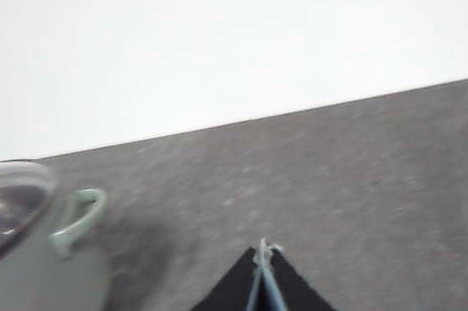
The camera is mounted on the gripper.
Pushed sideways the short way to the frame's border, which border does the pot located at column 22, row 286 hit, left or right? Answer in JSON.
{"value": "left"}

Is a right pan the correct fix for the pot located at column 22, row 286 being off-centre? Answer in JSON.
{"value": "no"}

